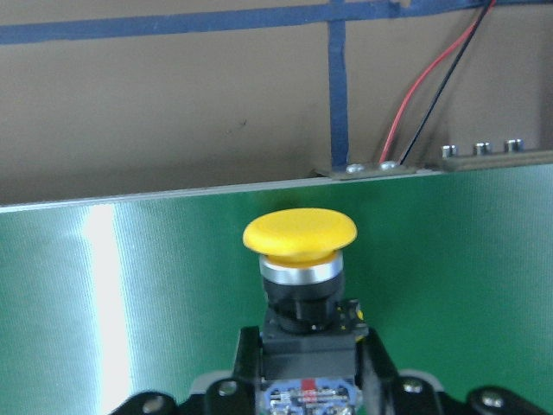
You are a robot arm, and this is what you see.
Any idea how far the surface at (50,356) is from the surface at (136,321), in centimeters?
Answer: 4.3 centimeters.
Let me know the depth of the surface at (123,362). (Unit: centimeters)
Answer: 18.0 centimeters.
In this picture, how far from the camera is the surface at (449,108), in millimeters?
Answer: 233 millimeters.
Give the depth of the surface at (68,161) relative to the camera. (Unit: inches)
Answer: 9.2 inches.
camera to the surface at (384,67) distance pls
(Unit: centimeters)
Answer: 22.9 centimeters.
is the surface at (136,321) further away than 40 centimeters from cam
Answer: No.
